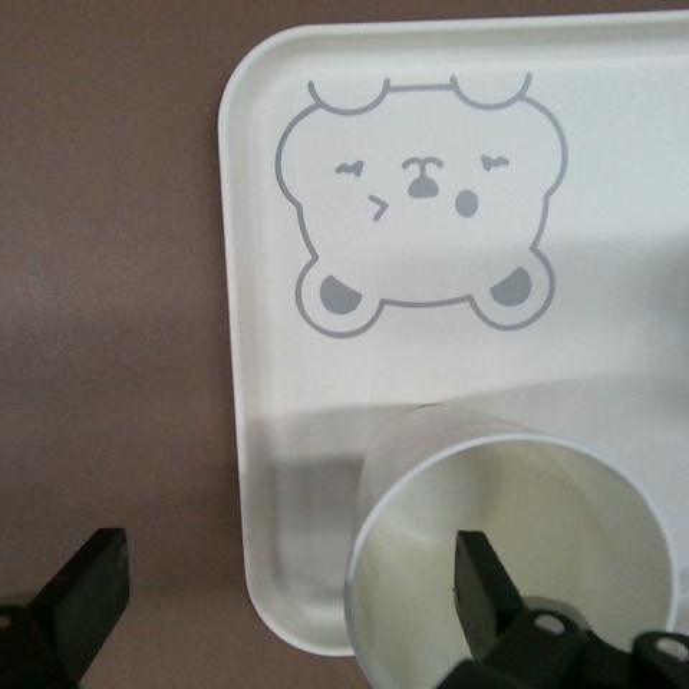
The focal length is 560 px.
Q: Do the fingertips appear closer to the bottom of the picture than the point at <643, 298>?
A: yes
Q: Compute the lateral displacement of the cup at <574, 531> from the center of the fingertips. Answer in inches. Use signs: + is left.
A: -3.6
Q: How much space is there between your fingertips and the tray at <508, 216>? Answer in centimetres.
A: 13.9
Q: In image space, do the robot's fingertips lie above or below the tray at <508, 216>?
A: below
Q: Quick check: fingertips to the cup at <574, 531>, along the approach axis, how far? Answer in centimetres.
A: 1.5
